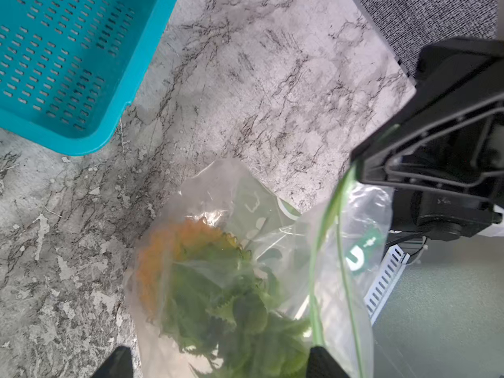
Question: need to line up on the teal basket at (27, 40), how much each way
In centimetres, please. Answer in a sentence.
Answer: The lateral and vertical move bringing the gripper in line with the teal basket is 20.8 centimetres to the left and 10.6 centimetres up.

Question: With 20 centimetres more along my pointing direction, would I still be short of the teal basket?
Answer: Yes.

